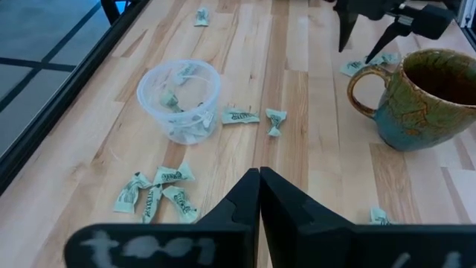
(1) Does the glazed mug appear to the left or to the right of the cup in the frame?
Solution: right
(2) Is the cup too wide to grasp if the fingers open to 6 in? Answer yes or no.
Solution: no
